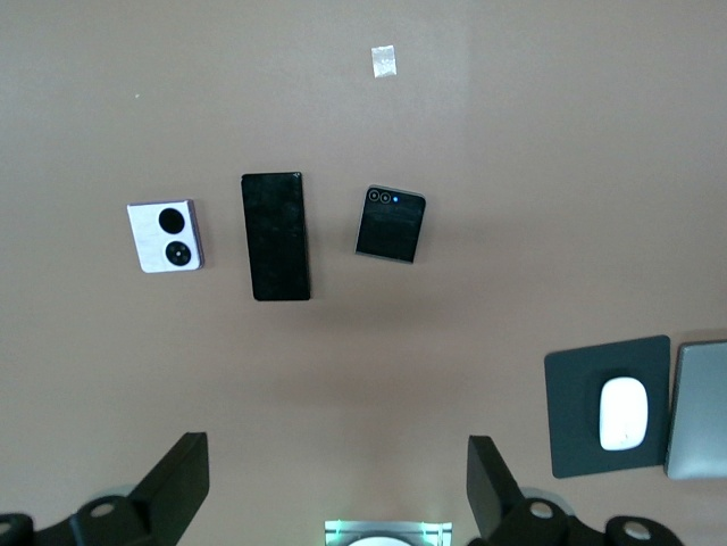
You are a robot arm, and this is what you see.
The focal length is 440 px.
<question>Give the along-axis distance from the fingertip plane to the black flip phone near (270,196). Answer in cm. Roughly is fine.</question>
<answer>36 centimeters</answer>
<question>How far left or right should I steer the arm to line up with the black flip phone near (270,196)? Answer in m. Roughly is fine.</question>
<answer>0.10 meters left</answer>
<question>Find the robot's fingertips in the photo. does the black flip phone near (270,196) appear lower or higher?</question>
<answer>higher</answer>
